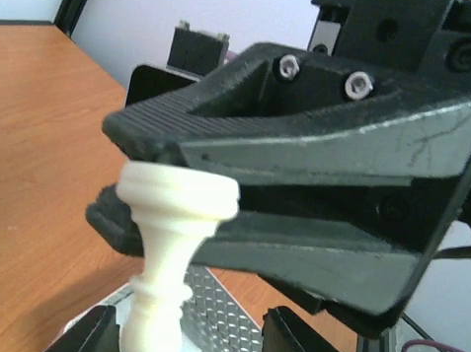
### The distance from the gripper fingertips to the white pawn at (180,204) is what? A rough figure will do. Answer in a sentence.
The Euclidean distance from the gripper fingertips to the white pawn at (180,204) is 5 centimeters.

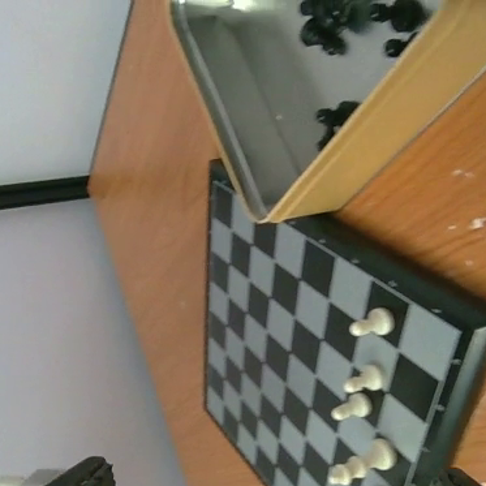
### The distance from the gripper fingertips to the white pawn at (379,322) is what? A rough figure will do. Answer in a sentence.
The Euclidean distance from the gripper fingertips to the white pawn at (379,322) is 21 centimeters.

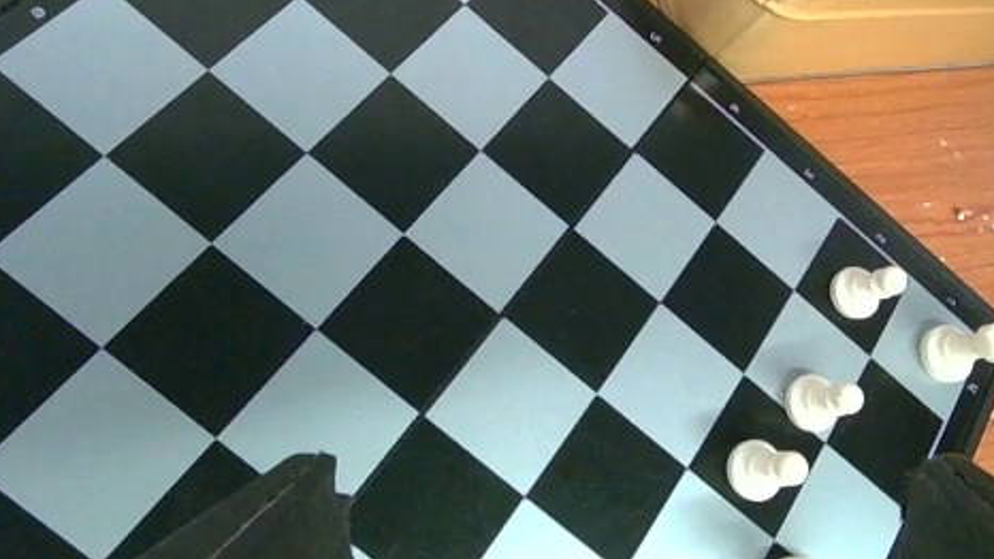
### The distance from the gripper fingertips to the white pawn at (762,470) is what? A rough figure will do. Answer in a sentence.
The Euclidean distance from the gripper fingertips to the white pawn at (762,470) is 13 centimeters.

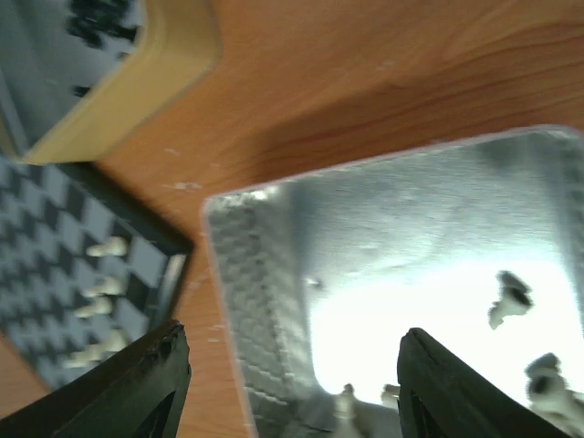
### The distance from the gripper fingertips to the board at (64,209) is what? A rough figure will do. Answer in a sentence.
The Euclidean distance from the gripper fingertips to the board at (64,209) is 31 centimeters.

